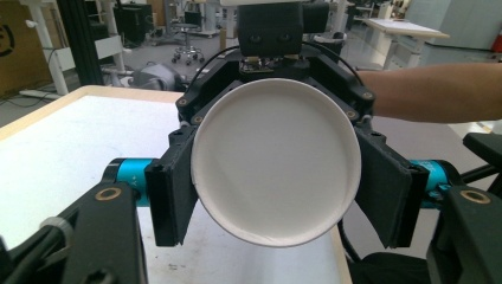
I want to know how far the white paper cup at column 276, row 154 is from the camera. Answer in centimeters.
8.3
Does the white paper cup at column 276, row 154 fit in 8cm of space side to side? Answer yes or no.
Yes
